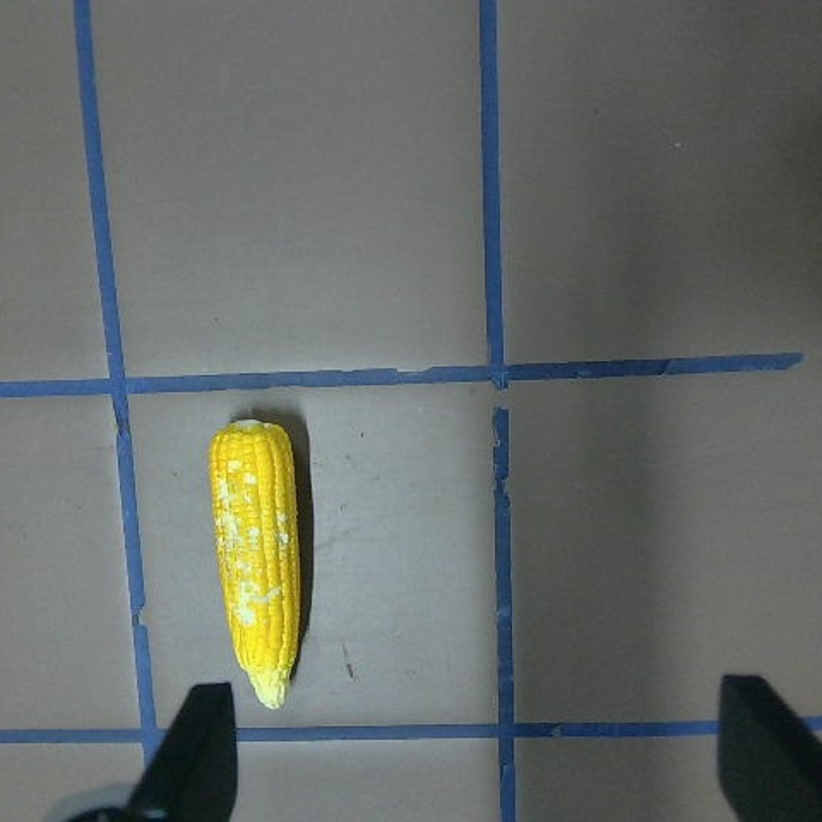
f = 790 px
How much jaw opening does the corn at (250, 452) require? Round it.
5cm
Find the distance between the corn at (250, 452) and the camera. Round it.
45cm
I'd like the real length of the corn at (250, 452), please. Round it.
18cm
